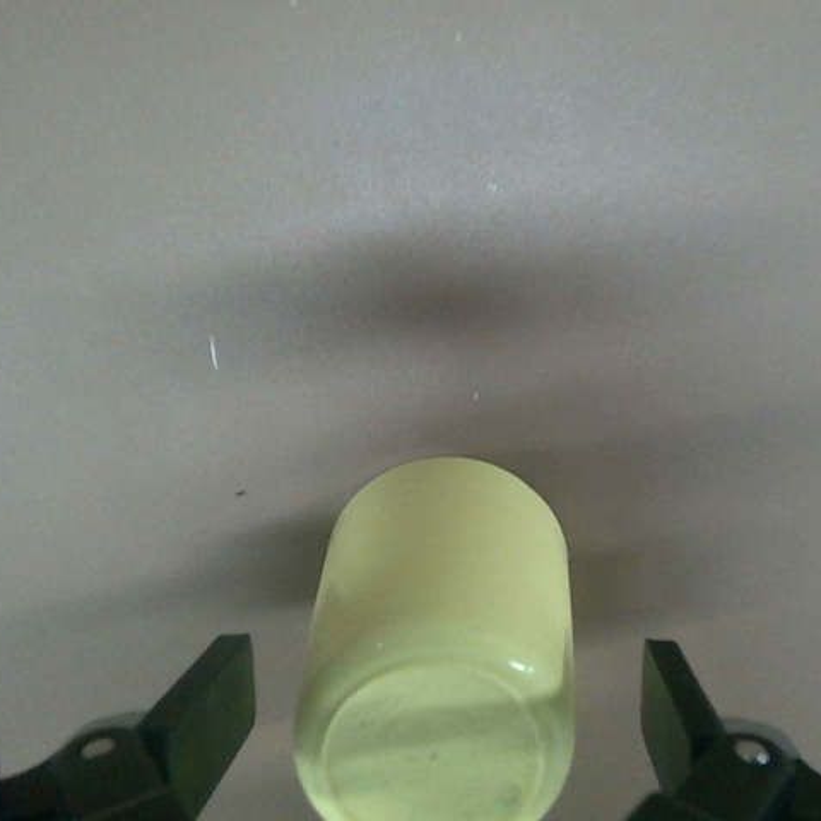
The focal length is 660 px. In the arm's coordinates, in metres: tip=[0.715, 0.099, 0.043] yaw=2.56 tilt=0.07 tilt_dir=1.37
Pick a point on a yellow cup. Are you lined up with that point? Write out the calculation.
Yellow cup: at (435, 714)
Where the gripper would land: (455, 654)
Offset right in the picture ≈ -0.003 m
Offset up in the picture ≈ 0.011 m (measured parallel to the ground, though from here the point appears below the landing spot)
Picture right, in the arm's axes = (cos(yaw), sin(yaw)) = (cos(2.56), sin(2.56)) = (-0.836, 0.549)
Picture up, in the arm's axes = (-sin(yaw), cos(yaw)) = (-0.549, -0.836)
Move = offset right × picture right + offset up × picture up = -0.003 × (-0.836, 0.549) + 0.011 × (-0.549, -0.836) = (-0.004, -0.011) m
New position = tip + move = (0.715, 0.099) + (-0.004, -0.011) = (0.711, 0.088) m
Length of the move = √((-0.004)² + (-0.011)²) = 0.012 m
Lined up (within 0.02 m)? 0.012 < 0.02, so yes
